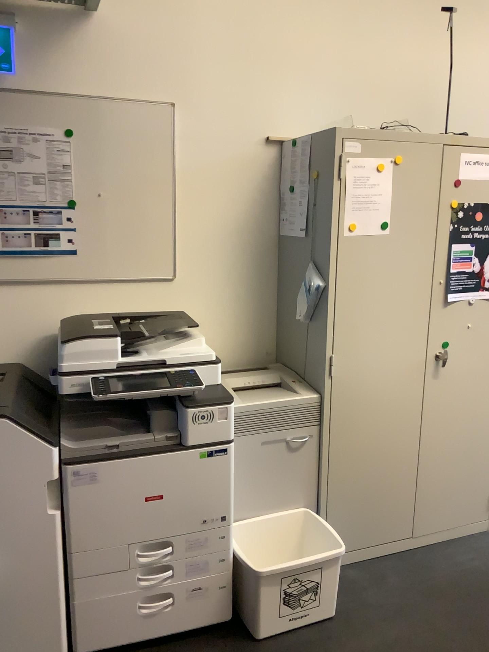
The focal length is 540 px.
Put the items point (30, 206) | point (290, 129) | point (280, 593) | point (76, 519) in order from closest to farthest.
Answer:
point (76, 519)
point (280, 593)
point (30, 206)
point (290, 129)

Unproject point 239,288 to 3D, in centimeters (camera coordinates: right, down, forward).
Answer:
(-2, -15, 261)

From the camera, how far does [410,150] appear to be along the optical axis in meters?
2.19

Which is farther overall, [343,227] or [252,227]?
[252,227]

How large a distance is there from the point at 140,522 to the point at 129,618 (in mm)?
375

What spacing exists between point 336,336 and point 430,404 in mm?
626

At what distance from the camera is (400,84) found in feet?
8.86

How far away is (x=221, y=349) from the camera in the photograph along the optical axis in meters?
2.64

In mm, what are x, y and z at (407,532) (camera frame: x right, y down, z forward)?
(782, 1018, 2586)

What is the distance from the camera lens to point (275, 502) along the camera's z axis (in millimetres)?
2320

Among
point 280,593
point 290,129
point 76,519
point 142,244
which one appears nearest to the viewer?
point 76,519

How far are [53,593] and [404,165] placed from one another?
2.05 m

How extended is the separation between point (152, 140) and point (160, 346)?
36.1 inches

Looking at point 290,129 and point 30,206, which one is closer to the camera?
point 30,206

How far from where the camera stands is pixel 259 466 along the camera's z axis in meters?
2.25

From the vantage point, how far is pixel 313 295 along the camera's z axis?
224cm

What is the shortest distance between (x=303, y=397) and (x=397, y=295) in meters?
0.59

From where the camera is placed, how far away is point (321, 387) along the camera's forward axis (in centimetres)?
227

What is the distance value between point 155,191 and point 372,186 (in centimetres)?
92

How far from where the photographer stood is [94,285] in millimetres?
2346

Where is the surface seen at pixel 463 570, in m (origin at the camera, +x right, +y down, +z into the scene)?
(0.99, 1.13, 2.43)

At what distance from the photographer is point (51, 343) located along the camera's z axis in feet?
7.62

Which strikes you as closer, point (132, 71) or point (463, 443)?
point (132, 71)
